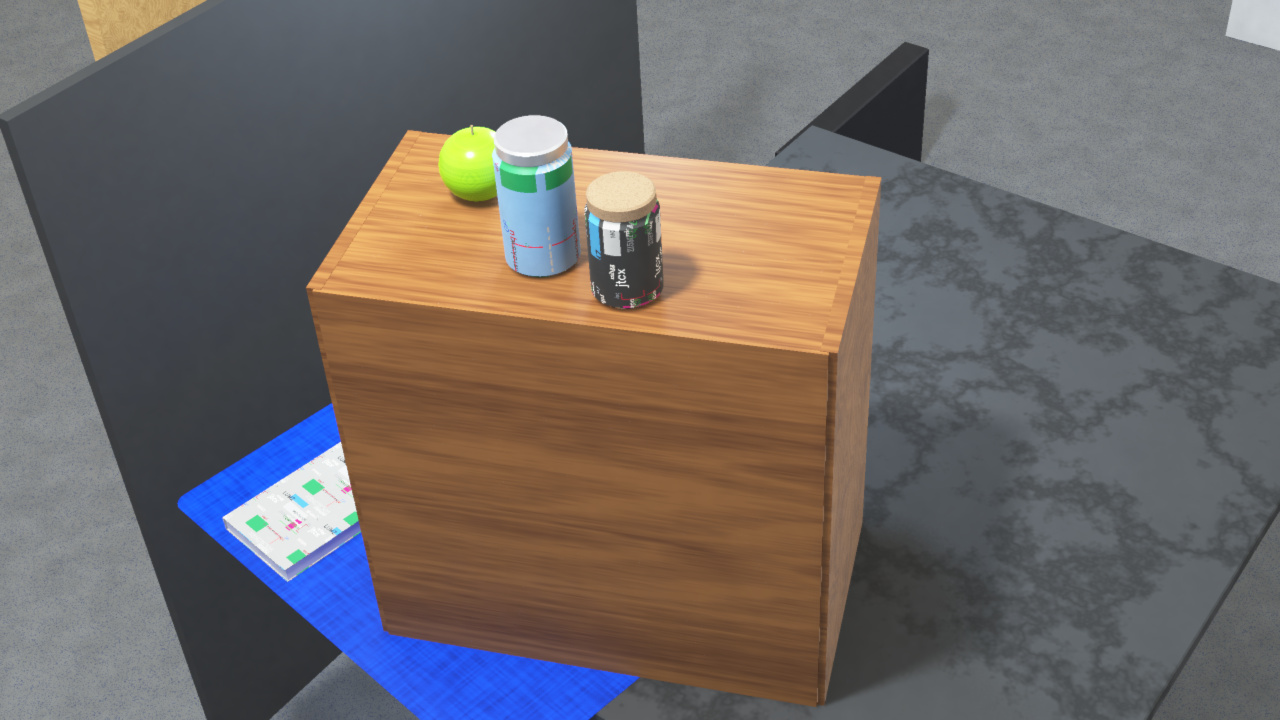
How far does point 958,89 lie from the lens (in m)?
4.013

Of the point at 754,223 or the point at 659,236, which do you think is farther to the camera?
the point at 754,223

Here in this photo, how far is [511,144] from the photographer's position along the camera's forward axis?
1.499 metres

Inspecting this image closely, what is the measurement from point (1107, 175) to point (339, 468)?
7.300 ft

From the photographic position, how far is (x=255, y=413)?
2.371 m

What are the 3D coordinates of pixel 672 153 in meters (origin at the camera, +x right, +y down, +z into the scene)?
(0.076, -0.480, 3.860)

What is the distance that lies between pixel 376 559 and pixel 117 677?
44.65 inches

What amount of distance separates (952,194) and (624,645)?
1.024 meters

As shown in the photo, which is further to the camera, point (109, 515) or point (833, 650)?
point (109, 515)

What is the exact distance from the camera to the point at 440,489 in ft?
5.637

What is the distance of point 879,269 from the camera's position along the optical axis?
2.379 m

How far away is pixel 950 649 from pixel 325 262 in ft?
2.648

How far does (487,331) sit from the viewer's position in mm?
1557

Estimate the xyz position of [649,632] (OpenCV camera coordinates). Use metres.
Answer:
(0.010, 0.293, 1.784)

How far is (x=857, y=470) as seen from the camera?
1.837 meters

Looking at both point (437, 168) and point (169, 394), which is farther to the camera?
point (169, 394)

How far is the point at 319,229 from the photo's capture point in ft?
7.678
